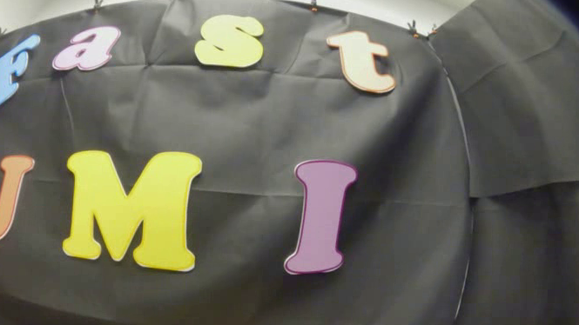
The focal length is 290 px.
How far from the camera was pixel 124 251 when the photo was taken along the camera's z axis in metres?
0.54

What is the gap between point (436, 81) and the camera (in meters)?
0.94

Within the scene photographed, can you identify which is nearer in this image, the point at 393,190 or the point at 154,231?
the point at 154,231

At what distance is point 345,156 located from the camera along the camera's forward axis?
2.445 ft

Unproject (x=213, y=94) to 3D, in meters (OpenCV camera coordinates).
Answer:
(-0.196, -0.220, 0.733)

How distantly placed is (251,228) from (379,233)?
34.7cm

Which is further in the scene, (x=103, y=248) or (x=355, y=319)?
(x=355, y=319)

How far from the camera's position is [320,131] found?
0.77 meters

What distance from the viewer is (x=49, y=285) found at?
433mm

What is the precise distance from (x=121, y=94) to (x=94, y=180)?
28.4 cm

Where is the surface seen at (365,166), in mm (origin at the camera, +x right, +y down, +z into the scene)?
(209, 5, 752)

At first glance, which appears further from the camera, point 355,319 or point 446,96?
point 446,96

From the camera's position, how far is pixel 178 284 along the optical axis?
55.1cm

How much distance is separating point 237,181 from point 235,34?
0.57 metres

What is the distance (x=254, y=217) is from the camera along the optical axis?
64.4 centimetres

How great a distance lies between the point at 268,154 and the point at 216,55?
1.310 ft

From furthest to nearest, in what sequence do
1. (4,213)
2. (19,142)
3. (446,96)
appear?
(446,96) → (19,142) → (4,213)

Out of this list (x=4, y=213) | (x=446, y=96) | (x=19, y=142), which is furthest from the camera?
(x=446, y=96)

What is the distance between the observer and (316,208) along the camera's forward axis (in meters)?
0.68

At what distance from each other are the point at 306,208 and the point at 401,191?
0.30m

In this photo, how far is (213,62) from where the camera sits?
0.78 metres

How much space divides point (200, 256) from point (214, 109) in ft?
1.42

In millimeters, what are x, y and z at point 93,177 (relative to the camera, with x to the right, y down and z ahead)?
(-468, 20, 558)
